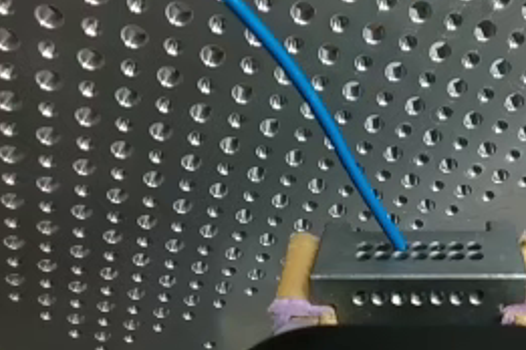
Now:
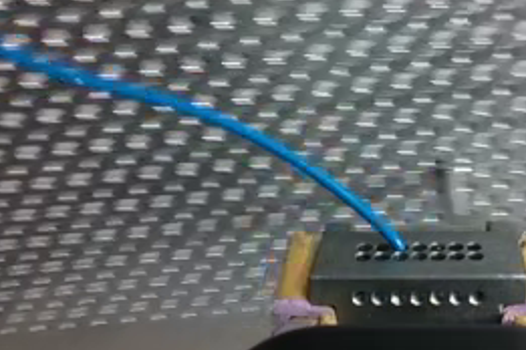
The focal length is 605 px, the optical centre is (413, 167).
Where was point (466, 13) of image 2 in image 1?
out of view
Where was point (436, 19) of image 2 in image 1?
out of view
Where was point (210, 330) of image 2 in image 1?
out of view
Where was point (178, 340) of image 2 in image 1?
out of view
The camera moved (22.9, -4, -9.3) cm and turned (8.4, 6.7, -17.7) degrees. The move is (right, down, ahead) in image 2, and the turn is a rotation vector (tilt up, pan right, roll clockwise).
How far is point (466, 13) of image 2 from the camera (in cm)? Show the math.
Match in image 1: out of view, so can't triangulate
Depth ≈ 28.4 cm
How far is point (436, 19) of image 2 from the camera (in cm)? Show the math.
Match in image 1: out of view, so can't triangulate
Depth ≈ 28.6 cm
